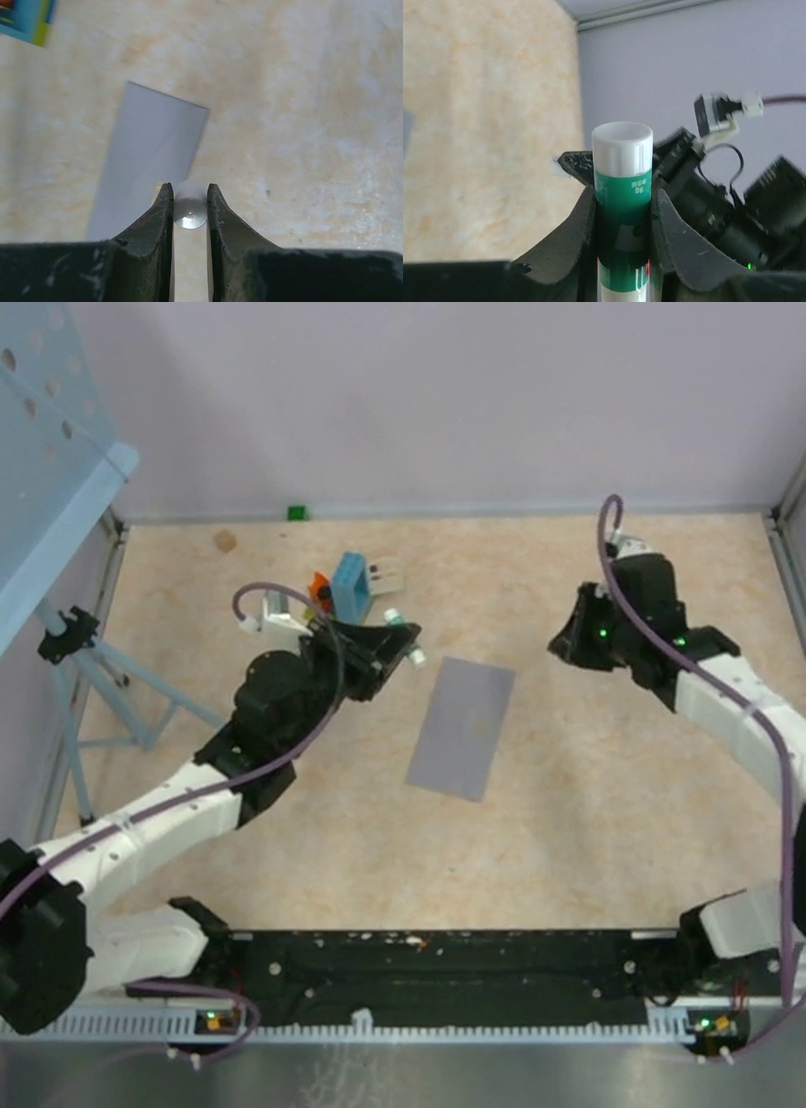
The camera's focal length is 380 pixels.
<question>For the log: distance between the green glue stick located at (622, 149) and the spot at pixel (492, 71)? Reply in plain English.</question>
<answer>About 45.1 centimetres.</answer>
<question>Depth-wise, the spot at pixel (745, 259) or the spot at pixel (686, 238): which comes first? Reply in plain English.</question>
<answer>The spot at pixel (686, 238), I think.</answer>
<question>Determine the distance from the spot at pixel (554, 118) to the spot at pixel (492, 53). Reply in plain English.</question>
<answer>About 18.5 centimetres, straight-line.</answer>
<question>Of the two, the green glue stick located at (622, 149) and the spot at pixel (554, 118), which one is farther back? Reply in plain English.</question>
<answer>I think the spot at pixel (554, 118).</answer>
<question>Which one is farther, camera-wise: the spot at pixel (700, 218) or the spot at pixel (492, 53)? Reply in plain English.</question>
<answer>That would be the spot at pixel (492, 53).</answer>
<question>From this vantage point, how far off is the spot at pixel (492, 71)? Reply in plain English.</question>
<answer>I'd say 52.4 centimetres.</answer>
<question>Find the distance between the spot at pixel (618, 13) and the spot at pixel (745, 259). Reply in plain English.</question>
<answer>Roughly 69.1 centimetres in a straight line.</answer>
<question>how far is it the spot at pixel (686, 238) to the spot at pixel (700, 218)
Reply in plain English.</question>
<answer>It comes to 25.1 centimetres.</answer>
